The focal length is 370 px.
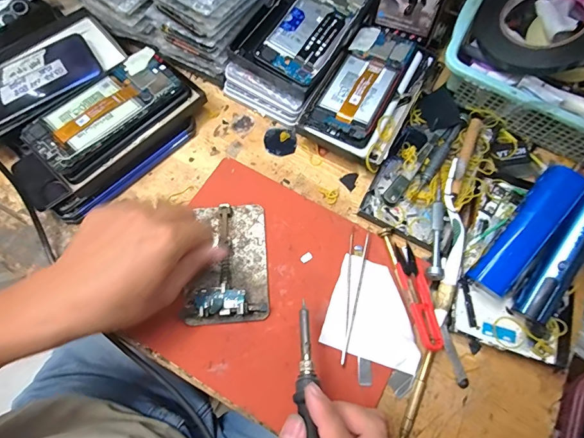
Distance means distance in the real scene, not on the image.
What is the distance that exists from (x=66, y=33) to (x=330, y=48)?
313mm

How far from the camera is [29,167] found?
1.301 feet

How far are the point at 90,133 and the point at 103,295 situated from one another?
0.196 m

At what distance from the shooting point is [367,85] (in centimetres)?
40.2

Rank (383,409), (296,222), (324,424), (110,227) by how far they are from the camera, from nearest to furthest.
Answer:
1. (324,424)
2. (110,227)
3. (383,409)
4. (296,222)

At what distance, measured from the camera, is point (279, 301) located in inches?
13.96

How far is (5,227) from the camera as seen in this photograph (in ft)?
1.251

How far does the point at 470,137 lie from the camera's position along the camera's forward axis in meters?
0.399

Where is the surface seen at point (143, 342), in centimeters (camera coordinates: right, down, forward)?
(-13.8, 11.5, 34.2)

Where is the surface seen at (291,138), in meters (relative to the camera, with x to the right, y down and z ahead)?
(-0.001, -0.093, 0.422)

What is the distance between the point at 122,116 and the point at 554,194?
0.425m

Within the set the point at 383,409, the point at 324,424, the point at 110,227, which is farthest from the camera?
the point at 383,409

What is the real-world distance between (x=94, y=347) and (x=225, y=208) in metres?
0.298

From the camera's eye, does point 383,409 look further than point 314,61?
No

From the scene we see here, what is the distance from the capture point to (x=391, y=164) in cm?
40.6

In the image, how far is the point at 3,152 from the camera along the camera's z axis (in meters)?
0.400

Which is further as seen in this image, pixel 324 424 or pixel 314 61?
pixel 314 61

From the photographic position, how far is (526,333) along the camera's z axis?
343 mm

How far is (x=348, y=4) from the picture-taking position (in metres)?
0.425

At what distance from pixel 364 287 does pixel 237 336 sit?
12.8cm

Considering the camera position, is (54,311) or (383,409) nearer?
(54,311)

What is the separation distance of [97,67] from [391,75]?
0.329 metres

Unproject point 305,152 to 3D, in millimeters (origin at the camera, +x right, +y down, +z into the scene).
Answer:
(15, -75, 418)
